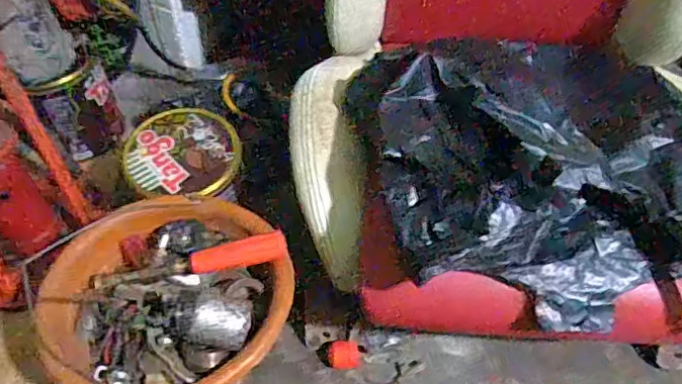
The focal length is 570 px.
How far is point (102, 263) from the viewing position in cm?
63.5

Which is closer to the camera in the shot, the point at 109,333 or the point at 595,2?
the point at 109,333

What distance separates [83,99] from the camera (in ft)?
2.756

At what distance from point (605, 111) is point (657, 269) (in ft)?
0.680

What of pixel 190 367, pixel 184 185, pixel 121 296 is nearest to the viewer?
pixel 190 367

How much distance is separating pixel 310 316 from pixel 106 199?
1.294ft

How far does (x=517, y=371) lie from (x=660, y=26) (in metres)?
0.451

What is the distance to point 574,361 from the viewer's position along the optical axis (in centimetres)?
70.1

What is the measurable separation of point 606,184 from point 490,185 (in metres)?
0.105

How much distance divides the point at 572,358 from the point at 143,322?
512 mm

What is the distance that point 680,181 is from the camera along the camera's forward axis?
568 mm

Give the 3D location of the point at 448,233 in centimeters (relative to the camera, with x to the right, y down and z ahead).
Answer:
(10.5, 4.1, 55.1)

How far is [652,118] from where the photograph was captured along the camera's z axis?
0.624 meters

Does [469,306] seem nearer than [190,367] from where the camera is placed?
No

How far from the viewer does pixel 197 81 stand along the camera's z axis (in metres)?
0.968

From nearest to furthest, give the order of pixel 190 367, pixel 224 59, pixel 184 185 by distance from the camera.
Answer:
pixel 190 367, pixel 184 185, pixel 224 59

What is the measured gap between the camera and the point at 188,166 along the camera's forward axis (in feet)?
2.297

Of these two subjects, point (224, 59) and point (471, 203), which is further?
point (224, 59)

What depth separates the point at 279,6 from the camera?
980mm

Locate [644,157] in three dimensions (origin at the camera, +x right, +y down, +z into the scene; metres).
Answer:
(0.321, -0.037, 0.598)

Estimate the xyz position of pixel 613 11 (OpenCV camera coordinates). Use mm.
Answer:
(333, -221, 690)

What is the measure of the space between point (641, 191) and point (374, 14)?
0.367m

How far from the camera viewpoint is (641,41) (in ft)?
2.303
